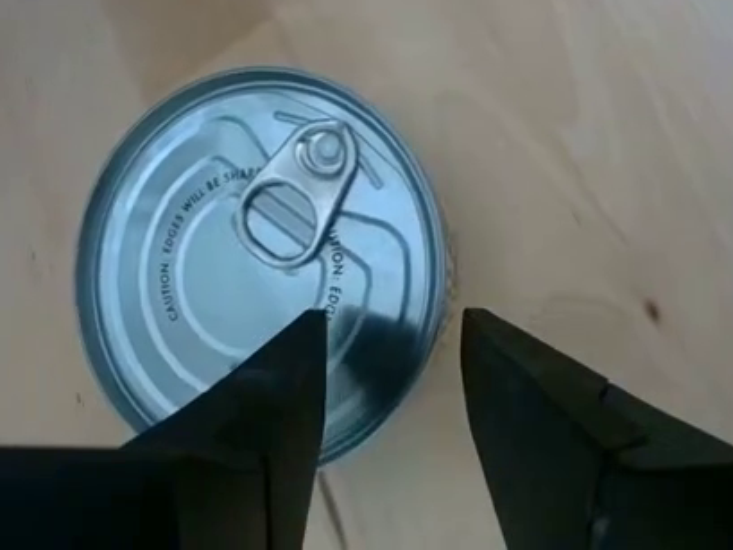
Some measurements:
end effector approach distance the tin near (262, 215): 0.7 in
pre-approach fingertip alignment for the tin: left 1.1 in; up 0.7 in
